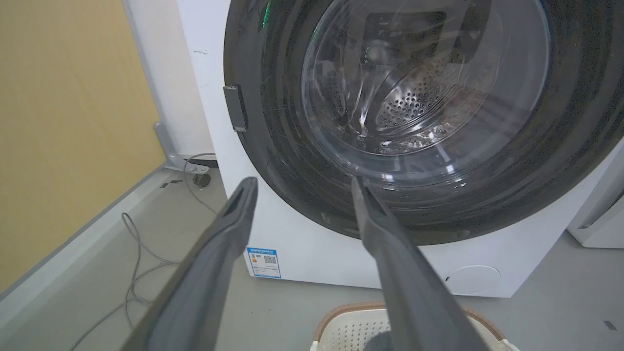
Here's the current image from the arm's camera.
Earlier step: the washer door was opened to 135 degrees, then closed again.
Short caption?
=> Gripper facing a front-loading washing machine
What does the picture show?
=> A two-fingered gripper points toward a white front-loading washing machine with a dark round door, with a light-coloured basket on the grey floor below and a cable lying to the left.
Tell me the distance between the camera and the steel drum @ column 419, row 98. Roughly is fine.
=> 354 millimeters
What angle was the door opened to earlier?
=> The door was opened to 135 degrees.
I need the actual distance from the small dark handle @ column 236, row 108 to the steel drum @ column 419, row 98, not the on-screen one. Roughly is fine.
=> 265 millimeters
